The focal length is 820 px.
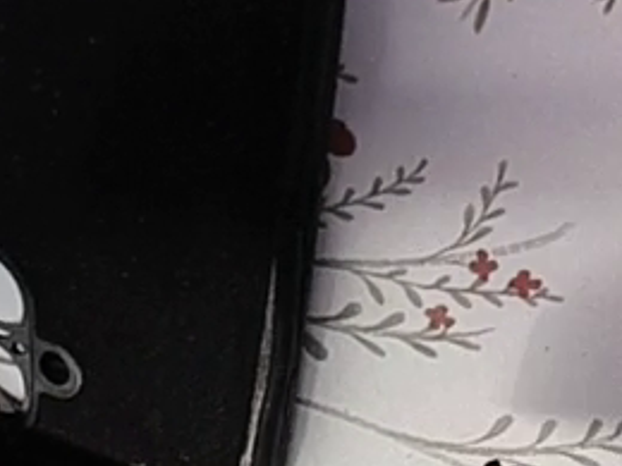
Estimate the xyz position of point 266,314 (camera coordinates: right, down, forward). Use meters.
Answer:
(-0.006, 0.012, 0.120)

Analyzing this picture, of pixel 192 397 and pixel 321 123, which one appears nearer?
pixel 321 123

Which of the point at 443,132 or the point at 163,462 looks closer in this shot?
the point at 443,132

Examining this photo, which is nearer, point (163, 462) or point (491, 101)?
point (491, 101)

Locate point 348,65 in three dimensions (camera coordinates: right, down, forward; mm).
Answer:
(5, -23, 113)

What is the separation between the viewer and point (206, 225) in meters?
0.120

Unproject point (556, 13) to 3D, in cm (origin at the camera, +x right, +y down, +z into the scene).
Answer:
(3.3, -2.8, 10.3)

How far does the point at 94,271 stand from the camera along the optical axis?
129mm

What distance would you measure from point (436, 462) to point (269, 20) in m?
0.072

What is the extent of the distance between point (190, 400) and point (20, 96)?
0.057m

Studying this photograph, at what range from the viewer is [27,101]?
0.408 ft

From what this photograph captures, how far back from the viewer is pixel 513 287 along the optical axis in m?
0.115

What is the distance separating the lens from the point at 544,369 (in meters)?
0.117

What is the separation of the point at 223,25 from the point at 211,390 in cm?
5.7

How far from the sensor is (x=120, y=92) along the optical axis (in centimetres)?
11.9

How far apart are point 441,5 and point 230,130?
34 millimetres

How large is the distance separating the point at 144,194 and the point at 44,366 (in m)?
0.042

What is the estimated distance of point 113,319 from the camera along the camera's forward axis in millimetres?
131

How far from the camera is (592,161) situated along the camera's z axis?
0.107m

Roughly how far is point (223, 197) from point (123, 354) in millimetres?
35

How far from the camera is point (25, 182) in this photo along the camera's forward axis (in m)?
0.129
